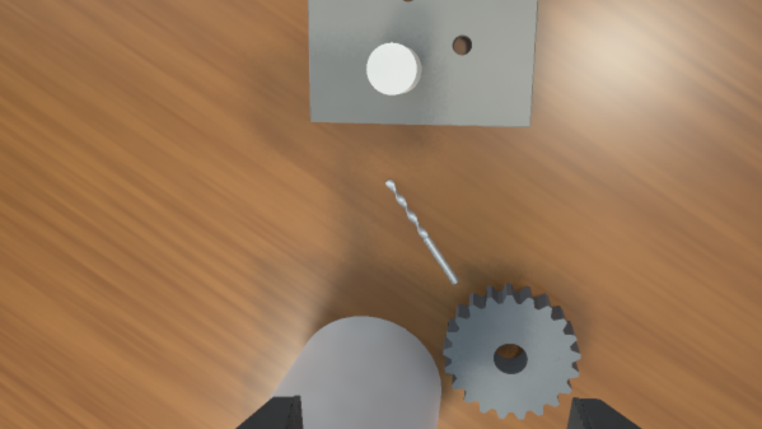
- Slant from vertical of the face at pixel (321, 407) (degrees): 0
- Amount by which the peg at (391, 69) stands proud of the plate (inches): 0.6
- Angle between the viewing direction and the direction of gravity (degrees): 17
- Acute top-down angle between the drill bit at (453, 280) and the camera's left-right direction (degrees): 56
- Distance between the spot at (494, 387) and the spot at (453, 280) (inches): 1.9
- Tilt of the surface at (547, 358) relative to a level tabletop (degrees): 0
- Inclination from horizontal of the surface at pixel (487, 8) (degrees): 0
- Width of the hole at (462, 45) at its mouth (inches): 0.3
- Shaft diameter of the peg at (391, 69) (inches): 0.7
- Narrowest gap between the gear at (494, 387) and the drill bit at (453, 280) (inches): 0.3
